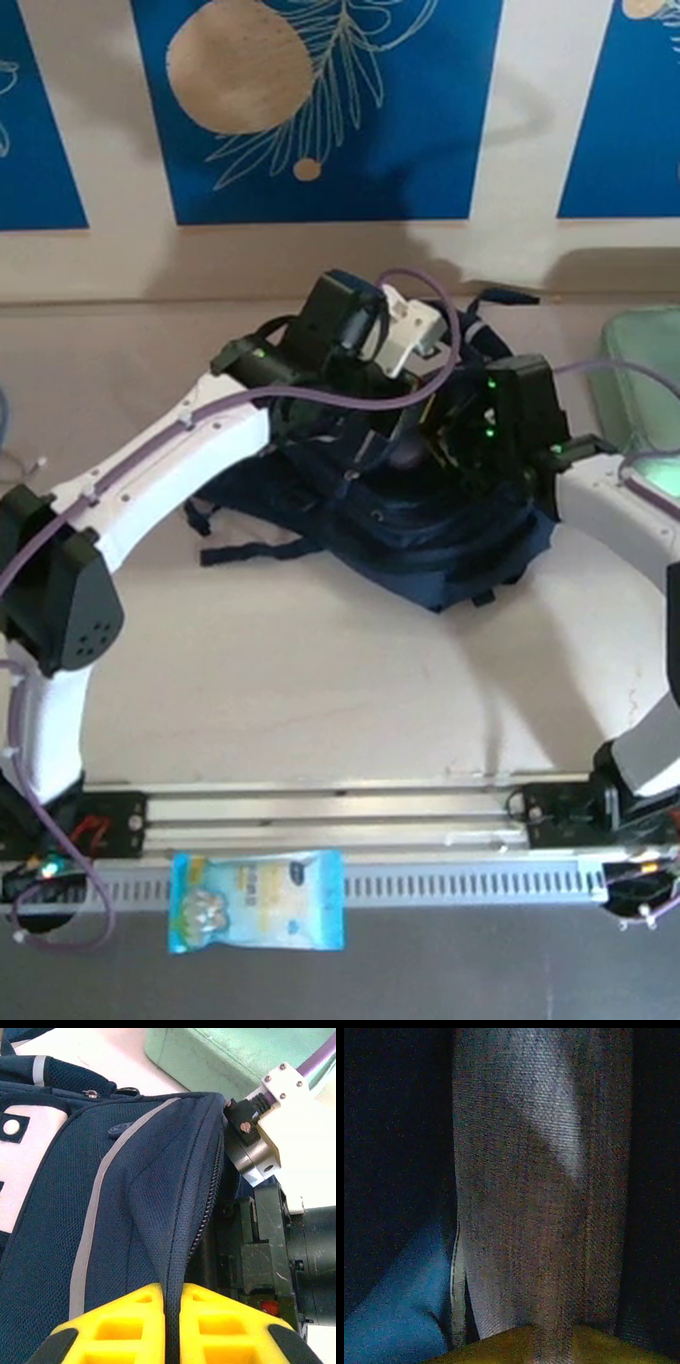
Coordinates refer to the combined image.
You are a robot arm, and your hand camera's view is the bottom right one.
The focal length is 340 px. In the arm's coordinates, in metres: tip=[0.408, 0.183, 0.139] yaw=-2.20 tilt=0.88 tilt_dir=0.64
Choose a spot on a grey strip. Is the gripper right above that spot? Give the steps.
Grey strip: pixel (542, 1189)
Spot straight below the gripper: (553, 1343)
Offset right in the image ≈ -0.002 m
Offset up in the image ≈ 0.043 m
Image right, in the arm's axes = (cos(yaw), sin(yaw)) = (cos(-2.20), sin(-2.20)) = (-0.589, -0.808)
Image up, in the arm's axes = (-sin(yaw), cos(yaw)) = (0.808, -0.589)
Move = offset right × image right + offset up × image up = -0.002 × (-0.589, -0.808) + 0.043 × (0.808, -0.589) = (0.036, -0.024) m
Goal = tip + move = (0.408, 0.183) + (0.036, -0.024) = (0.444, 0.159) m
Length of the move = √(0.036² + (-0.024)²) = 0.043 m
Lined up (within 0.02 m)? 0.043 ≥ 0.02, so no
